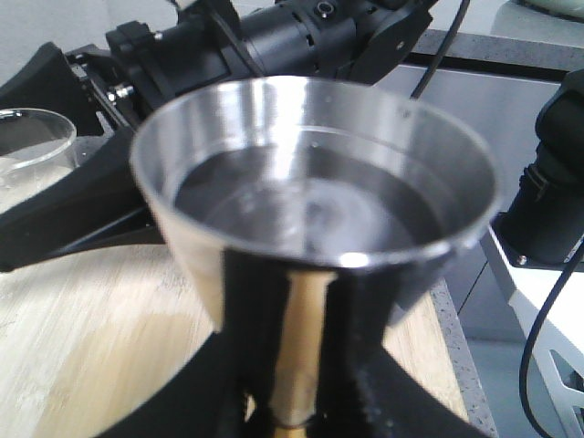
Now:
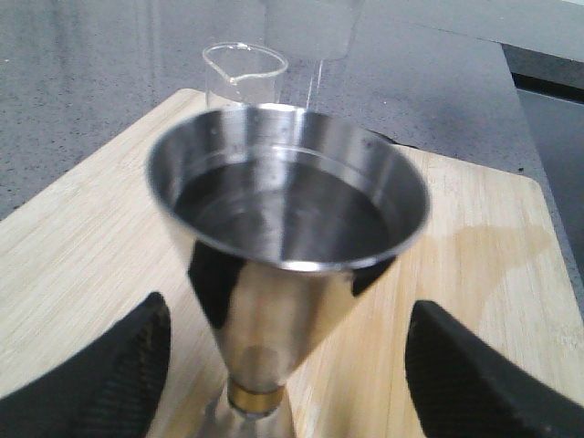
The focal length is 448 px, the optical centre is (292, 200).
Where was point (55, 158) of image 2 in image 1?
out of view
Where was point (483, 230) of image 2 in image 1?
hidden
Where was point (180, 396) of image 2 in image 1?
out of view
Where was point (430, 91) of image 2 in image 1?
hidden
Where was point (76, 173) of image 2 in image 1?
out of view
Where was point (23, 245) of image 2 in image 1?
out of view
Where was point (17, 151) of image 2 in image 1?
out of view
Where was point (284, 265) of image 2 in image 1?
moved
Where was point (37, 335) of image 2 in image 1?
out of view
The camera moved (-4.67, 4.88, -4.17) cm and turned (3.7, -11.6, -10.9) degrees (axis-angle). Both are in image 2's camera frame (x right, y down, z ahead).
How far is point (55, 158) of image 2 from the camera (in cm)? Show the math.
In image 1: out of view, so can't triangulate
Depth by eye ~ 28.8 cm
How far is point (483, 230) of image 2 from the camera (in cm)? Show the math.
In image 1: hidden, so can't triangulate
Depth by eye ~ 26.7 cm
